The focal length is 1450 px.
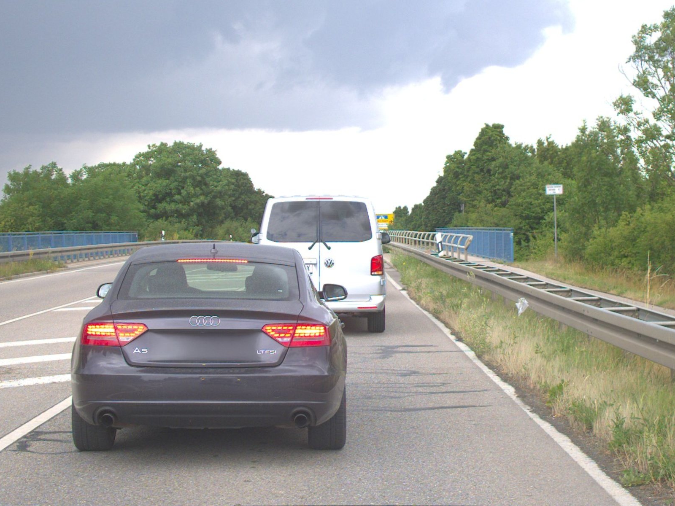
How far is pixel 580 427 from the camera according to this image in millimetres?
10828

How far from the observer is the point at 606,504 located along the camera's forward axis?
318 inches

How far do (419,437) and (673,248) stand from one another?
2515 cm

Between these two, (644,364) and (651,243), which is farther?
(651,243)

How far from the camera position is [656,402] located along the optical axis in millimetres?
10755

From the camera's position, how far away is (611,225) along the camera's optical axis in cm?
4406

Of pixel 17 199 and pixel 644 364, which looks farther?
pixel 17 199

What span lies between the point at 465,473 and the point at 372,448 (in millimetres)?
1211

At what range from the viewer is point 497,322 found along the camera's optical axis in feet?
64.2

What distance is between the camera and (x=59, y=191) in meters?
78.1

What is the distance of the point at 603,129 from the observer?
45.3 metres

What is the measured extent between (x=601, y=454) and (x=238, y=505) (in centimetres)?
287

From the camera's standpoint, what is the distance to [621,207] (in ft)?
146

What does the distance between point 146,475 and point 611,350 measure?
22.7ft

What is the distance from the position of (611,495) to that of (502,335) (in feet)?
30.2

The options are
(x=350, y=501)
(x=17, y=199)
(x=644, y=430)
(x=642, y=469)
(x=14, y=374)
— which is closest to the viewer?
(x=350, y=501)

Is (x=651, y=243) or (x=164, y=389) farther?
(x=651, y=243)

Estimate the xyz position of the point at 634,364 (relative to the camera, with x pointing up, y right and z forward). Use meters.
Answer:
(-1.05, 2.81, 13.65)

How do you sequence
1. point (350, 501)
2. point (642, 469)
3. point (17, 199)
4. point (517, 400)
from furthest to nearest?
point (17, 199)
point (517, 400)
point (642, 469)
point (350, 501)

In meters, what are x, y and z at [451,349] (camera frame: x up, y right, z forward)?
(-1.21, 1.43, 18.09)

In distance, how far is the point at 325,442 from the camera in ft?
31.0

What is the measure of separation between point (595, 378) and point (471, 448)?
290 cm

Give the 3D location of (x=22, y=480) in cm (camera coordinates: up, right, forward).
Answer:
(-137, -190, 875)
